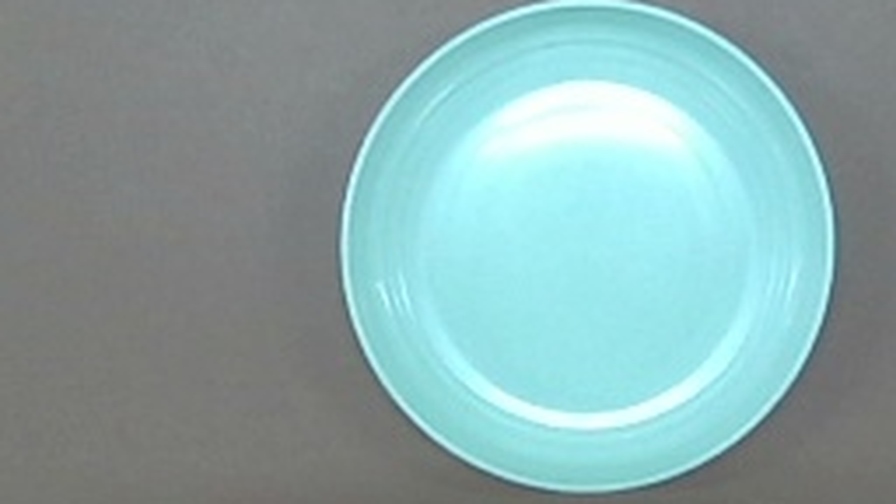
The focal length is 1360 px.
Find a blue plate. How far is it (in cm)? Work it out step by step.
Pixel: (586, 225)
Edges: (586, 1), (586, 491)
Size in the image = 491 - 1 = 490 px
Physical size ≈ 19.7 cm
Depth = focal length × physical size / size in the image = 1360 × 19.7 / 490 = 54.7 cm
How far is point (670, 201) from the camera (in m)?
0.56
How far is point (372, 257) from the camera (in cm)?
55.3
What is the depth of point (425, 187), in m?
0.56
